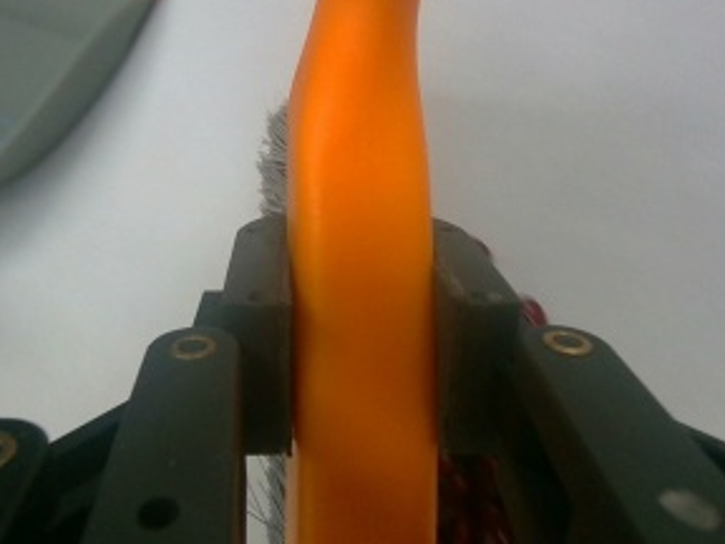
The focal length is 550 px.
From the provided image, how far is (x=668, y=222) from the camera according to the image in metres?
0.149

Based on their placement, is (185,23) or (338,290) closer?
(338,290)

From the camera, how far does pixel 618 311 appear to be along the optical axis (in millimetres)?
149

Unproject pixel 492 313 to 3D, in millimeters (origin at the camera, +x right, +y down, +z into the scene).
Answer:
(17, 6, 77)

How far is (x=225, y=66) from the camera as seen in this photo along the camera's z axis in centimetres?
20.3

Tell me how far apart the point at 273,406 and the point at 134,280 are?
14.7cm

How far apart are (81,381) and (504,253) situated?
161 mm

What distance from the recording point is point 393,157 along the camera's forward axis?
0.073 m

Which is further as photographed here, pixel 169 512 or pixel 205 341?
pixel 205 341

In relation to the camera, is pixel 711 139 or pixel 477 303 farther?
pixel 711 139

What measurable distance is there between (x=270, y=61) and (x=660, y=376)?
157mm

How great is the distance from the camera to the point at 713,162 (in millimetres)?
148

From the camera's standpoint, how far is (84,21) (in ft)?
0.742

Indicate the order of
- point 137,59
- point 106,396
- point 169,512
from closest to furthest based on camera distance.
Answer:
point 169,512 < point 106,396 < point 137,59

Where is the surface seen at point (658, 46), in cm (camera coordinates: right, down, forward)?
(8.0, -6.2, 15.7)

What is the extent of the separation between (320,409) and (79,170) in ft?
0.622

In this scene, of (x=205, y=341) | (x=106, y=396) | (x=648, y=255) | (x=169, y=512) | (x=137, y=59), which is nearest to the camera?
(x=169, y=512)

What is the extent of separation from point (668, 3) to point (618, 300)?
84 millimetres

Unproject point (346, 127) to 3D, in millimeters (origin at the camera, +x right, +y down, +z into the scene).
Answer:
(-2, -19, 72)

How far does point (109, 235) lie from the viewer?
20.8 centimetres

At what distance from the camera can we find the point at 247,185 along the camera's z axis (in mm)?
191

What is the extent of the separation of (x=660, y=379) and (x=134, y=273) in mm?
172

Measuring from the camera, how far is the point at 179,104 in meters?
0.207
